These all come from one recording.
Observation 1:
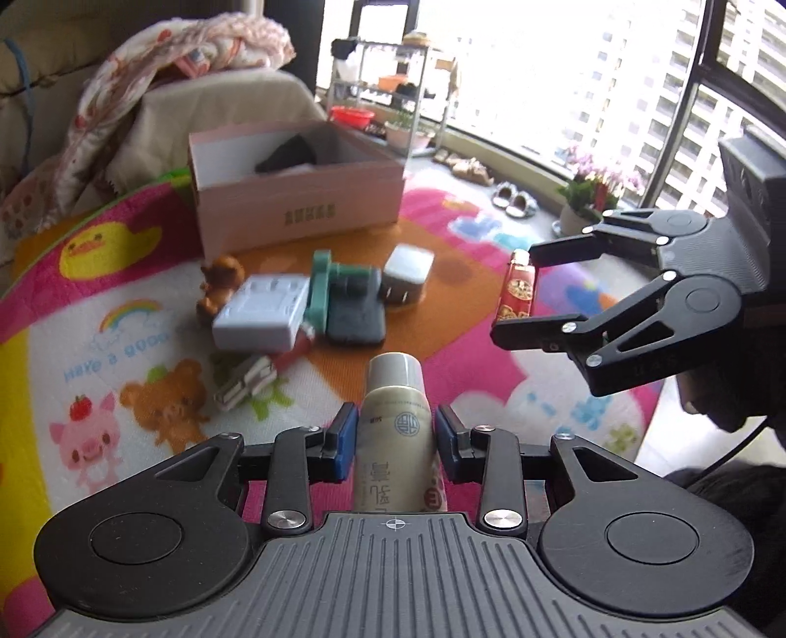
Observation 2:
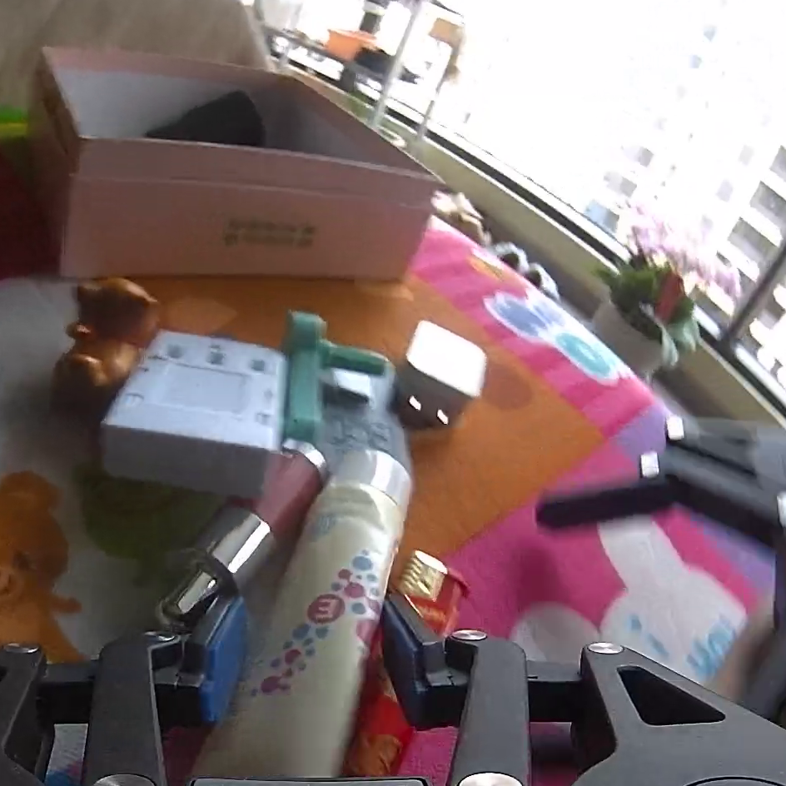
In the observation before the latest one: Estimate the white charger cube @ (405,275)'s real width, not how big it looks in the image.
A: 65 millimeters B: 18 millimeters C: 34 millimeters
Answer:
C
